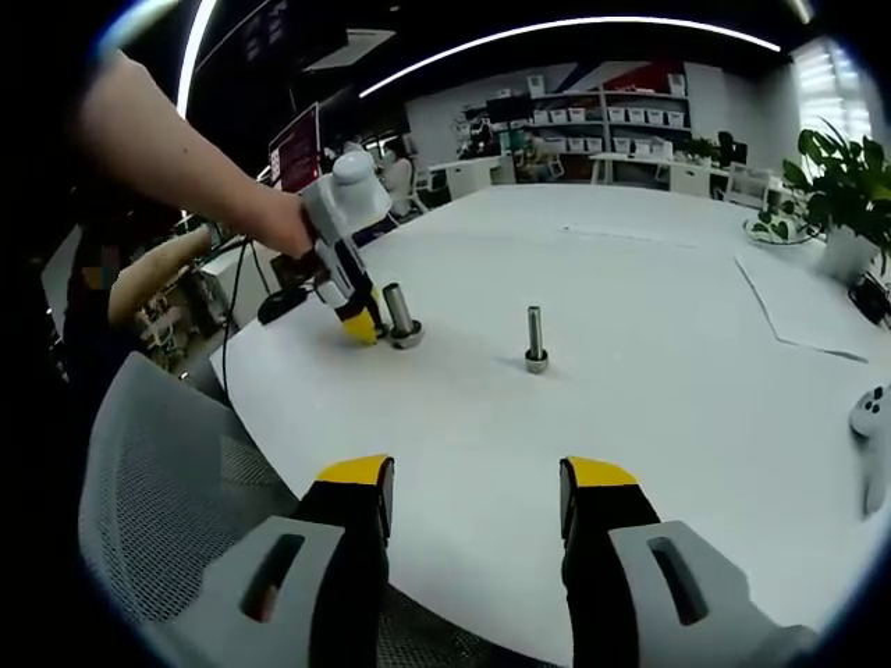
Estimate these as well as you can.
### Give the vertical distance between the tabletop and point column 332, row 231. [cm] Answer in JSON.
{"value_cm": 14.2}

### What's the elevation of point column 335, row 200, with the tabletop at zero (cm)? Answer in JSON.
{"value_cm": 16.9}

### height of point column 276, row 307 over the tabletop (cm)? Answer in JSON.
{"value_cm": 1.5}

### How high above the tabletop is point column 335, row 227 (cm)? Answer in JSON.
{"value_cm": 14.4}

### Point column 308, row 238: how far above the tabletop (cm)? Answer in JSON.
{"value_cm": 14.4}

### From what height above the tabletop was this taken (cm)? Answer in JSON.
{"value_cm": 18.2}

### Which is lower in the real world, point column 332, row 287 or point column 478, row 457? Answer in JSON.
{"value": "point column 478, row 457"}

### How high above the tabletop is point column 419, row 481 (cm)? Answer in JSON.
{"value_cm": 0.0}

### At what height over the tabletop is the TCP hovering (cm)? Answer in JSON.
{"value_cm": 6.2}

